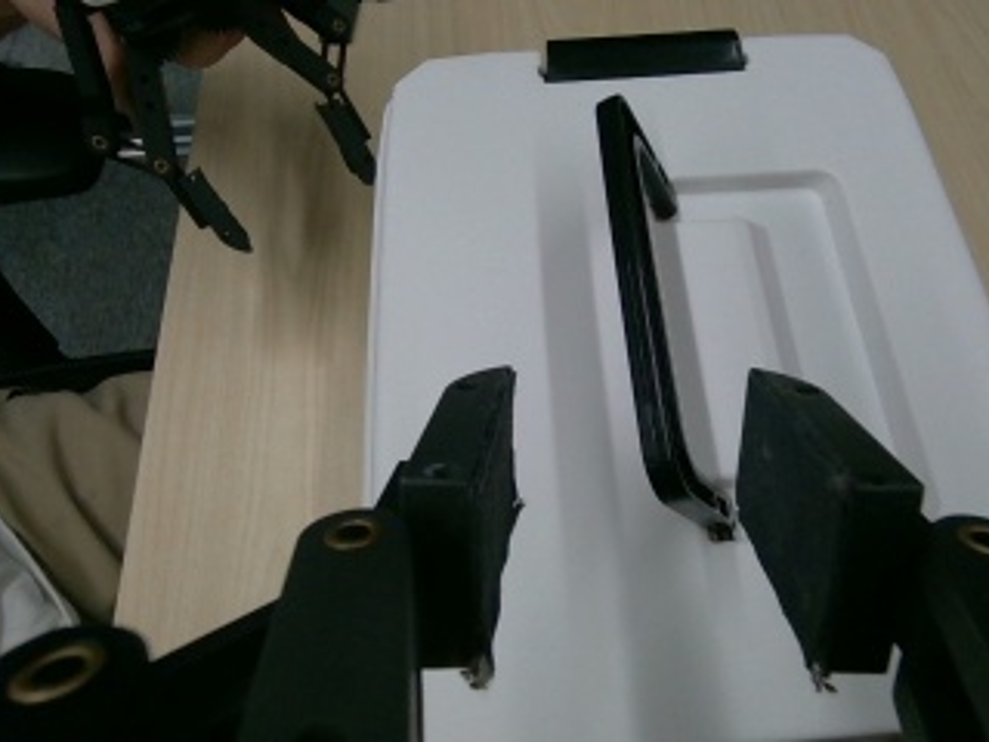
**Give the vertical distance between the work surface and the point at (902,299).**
~145 millimetres.

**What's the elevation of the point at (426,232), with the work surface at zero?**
~144 millimetres.

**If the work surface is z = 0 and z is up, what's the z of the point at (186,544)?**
~0 millimetres.

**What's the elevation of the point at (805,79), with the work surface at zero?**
~146 millimetres.

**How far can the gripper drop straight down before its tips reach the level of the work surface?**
~205 millimetres.

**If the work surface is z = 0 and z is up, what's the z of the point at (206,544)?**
~0 millimetres.

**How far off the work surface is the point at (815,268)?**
~140 millimetres.

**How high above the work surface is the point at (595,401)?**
~146 millimetres.

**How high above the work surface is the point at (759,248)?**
~140 millimetres.

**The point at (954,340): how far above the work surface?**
~145 millimetres.

